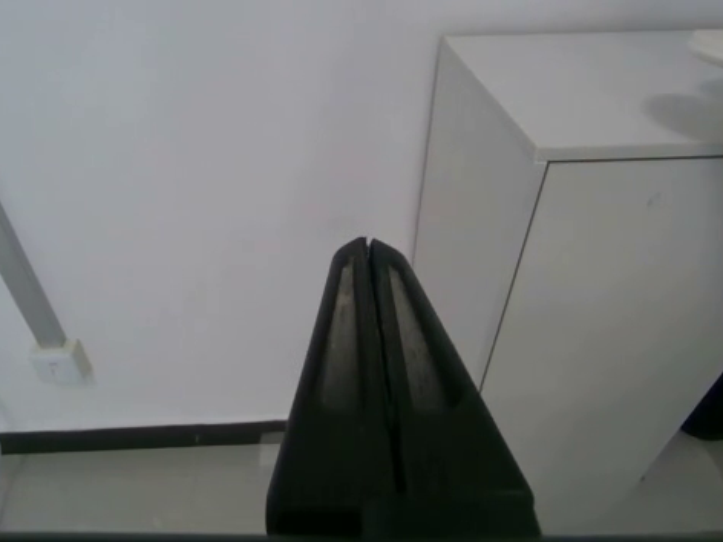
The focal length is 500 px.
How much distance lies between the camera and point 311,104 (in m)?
0.532

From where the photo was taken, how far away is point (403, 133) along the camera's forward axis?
0.561 metres

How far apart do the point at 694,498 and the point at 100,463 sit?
94.8 centimetres

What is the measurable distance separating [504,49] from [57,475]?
37.09 inches

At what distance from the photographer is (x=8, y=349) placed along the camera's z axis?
0.707m

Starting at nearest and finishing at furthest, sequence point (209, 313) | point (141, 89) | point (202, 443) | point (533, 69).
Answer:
point (533, 69) < point (141, 89) < point (209, 313) < point (202, 443)

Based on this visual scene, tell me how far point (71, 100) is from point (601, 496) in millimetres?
746

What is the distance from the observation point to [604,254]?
1.133ft

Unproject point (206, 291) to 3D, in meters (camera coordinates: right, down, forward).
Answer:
(-0.213, 0.028, 0.673)

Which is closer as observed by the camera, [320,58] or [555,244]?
[555,244]

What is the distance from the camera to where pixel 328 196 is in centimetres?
60.1

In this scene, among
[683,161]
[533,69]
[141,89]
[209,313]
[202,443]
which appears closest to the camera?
[683,161]

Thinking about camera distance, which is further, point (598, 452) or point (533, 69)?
point (598, 452)

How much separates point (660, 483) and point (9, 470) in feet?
3.494

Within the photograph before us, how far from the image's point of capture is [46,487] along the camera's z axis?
2.700 ft

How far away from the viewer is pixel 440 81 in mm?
503

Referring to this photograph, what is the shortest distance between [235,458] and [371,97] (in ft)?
2.186

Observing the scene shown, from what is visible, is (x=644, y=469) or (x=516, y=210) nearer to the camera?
(x=516, y=210)

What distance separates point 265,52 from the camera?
0.494 m

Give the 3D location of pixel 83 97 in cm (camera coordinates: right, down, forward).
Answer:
(-28.4, -17.8, 49.6)

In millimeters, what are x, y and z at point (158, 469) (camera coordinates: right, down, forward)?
(-358, 349, 857)

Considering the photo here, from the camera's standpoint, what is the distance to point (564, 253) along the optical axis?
1.108ft

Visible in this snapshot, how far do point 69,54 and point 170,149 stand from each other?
128 mm
